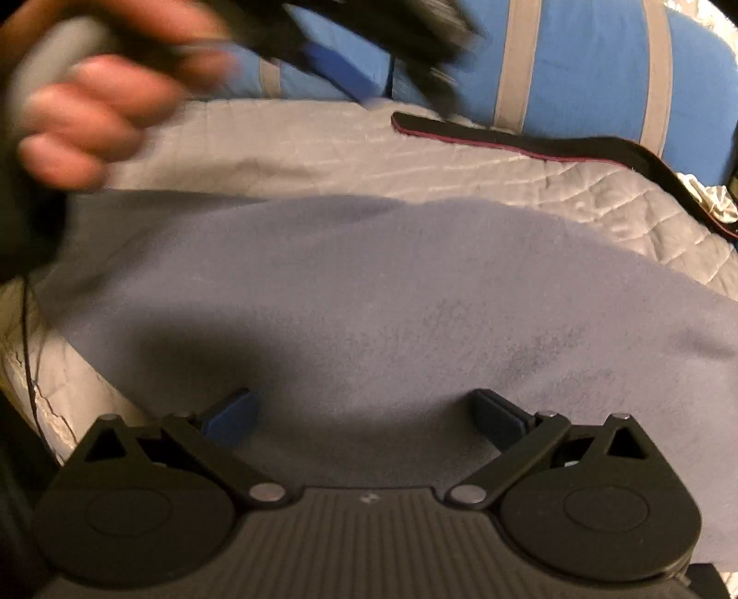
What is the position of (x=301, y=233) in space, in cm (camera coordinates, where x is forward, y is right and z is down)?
(20.4, -4.0, -4.8)

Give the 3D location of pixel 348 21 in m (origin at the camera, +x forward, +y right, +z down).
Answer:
(0.095, -0.007, -0.110)

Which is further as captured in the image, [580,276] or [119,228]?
[119,228]

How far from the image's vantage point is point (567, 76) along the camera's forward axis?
327 millimetres

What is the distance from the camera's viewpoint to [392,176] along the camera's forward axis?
1.049 feet

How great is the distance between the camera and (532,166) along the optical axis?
353 mm

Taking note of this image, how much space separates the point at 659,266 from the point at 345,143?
0.344 metres

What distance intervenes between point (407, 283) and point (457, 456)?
92 mm

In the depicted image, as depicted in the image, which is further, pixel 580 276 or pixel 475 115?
pixel 475 115

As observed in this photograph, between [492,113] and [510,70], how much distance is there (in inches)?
2.96

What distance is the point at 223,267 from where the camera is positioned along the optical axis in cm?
19.1

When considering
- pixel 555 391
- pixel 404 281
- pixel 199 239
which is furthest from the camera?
pixel 199 239

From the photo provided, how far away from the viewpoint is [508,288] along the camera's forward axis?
178 millimetres

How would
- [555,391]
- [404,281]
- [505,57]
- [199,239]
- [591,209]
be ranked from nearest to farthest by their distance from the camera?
1. [555,391]
2. [404,281]
3. [199,239]
4. [591,209]
5. [505,57]

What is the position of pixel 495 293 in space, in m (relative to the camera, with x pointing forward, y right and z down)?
(0.177, 0.070, -0.010)

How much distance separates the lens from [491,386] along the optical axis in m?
0.147

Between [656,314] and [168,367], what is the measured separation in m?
0.290

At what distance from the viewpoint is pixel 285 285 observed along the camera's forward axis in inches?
7.10

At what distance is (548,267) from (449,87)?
12.2cm

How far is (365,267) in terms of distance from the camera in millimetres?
186

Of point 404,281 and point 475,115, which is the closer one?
point 404,281

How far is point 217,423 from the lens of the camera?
0.310ft

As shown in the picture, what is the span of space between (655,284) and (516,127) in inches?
13.49
